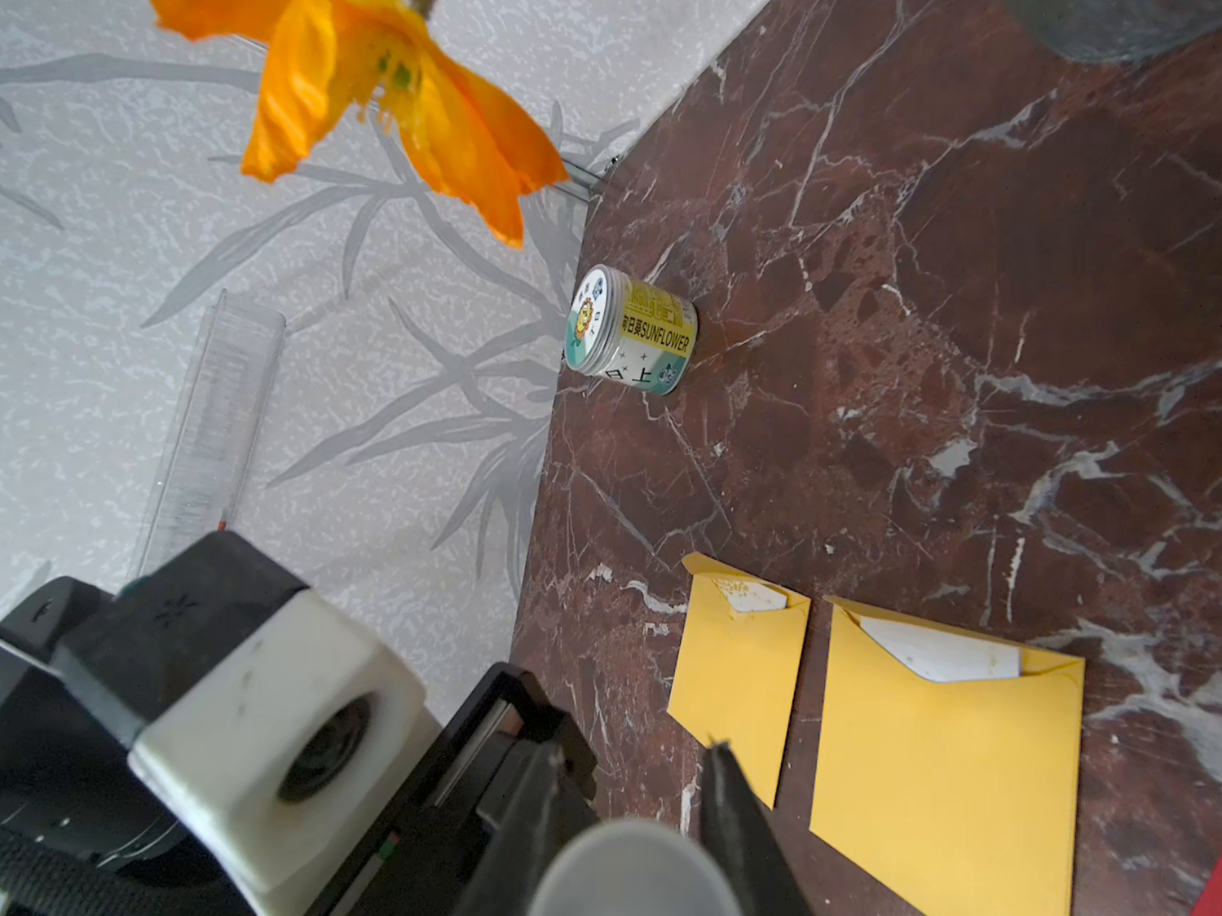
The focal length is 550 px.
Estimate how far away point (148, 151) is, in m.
0.592
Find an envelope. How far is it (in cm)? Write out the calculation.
Pixel: (944, 801)
Opposite edges: (817, 761), (1076, 782)
Span in pixels = √((1076 − 817)² + (782 − 761)²) = 260 px
Actual span ≈ 11.2 cm
Depth = focal length × actual span / span in pixels = 550 × 11.2 / 260 = 23.7 cm
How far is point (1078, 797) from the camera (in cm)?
19.2
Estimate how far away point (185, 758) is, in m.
0.077
